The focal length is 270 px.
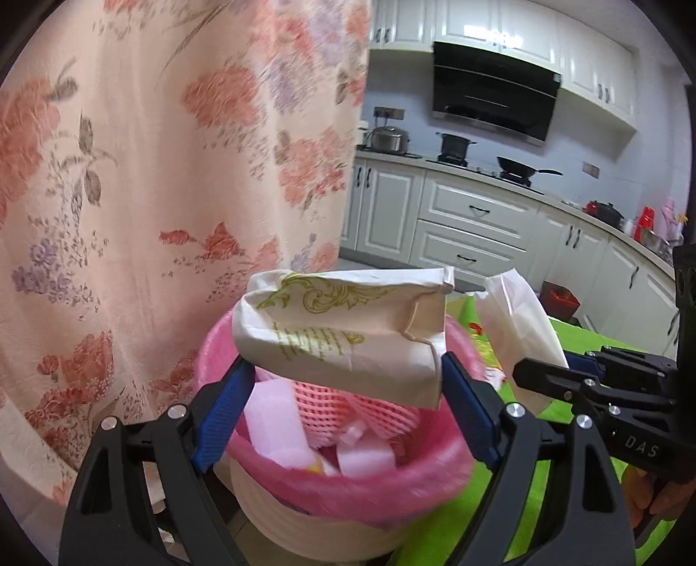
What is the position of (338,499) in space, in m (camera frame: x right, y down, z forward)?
(-0.004, 0.110, 0.107)

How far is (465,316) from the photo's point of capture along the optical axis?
410 mm

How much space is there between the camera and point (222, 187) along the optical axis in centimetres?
23.7

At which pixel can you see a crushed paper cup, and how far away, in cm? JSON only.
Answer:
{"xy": [344, 335], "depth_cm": 10.6}

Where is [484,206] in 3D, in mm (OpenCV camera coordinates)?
(824, -479, 1408)

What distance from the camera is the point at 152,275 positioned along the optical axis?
0.218 m

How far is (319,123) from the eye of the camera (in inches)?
15.15

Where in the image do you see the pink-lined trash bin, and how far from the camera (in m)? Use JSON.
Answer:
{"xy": [348, 483], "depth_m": 0.111}

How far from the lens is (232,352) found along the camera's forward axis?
23.4 centimetres

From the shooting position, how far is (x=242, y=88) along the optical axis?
0.638 feet

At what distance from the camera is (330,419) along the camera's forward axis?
244mm

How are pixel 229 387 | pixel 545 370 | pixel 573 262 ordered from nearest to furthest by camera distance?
pixel 229 387, pixel 545 370, pixel 573 262

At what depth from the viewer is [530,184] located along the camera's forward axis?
4.553ft

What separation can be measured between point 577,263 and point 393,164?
1370mm

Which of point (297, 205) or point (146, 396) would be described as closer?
point (146, 396)

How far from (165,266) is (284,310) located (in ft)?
0.680

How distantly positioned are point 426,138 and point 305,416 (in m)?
2.147

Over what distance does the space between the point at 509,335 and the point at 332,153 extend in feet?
1.443

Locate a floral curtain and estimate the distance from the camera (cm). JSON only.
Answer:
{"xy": [152, 174], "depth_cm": 18.1}

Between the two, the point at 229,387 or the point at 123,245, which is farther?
the point at 123,245
